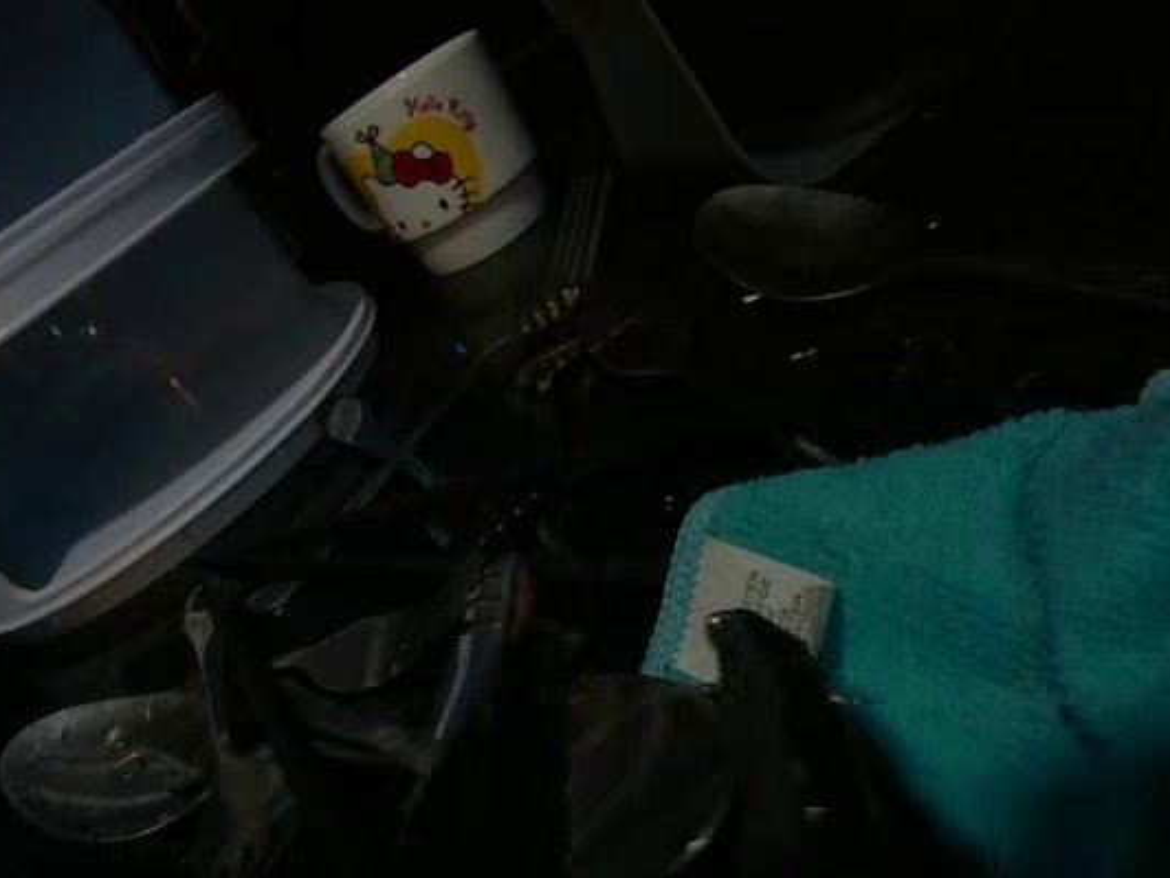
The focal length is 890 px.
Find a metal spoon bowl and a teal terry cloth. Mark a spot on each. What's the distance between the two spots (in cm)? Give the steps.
Metal spoon bowl: at (803, 236), depth: about 24.1 cm
Teal terry cloth: at (1034, 707), depth: about 8.9 cm
Difference in the image plane: about 9.7 cm
Depth difference = 24.1 - 8.9 = 15.2 cm
Total distance = sqrt(difference in the image plane^2 + depth difference^2) = sqrt(9.7^2 + 15.2^2) = 18.0 cm
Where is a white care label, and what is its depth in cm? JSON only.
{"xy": [729, 577], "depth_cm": 14.0}
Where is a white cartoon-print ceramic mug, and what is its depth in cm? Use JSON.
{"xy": [427, 157], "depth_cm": 39.8}
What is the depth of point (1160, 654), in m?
0.084
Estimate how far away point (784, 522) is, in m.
0.136
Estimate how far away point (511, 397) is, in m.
0.294
